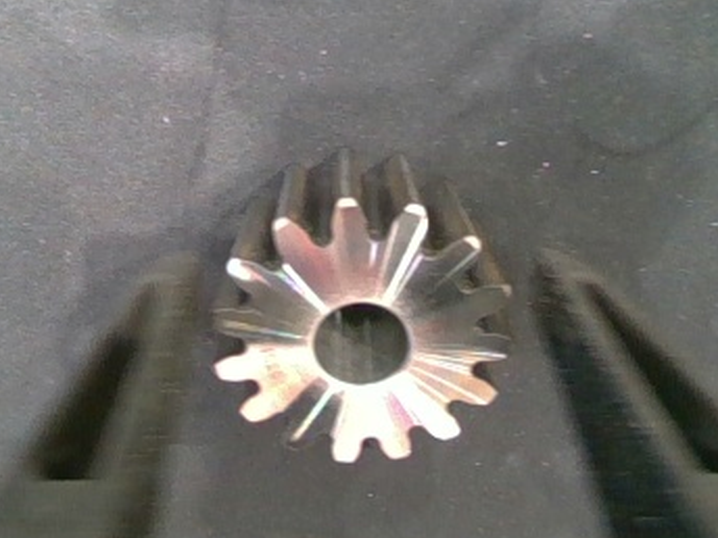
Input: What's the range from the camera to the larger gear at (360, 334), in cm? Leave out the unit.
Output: 11
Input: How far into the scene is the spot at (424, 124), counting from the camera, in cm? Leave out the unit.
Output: 12
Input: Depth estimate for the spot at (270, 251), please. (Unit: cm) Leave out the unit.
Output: 11
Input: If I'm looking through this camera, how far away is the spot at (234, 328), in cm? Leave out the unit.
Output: 10
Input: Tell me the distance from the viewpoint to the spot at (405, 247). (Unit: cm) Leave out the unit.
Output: 10
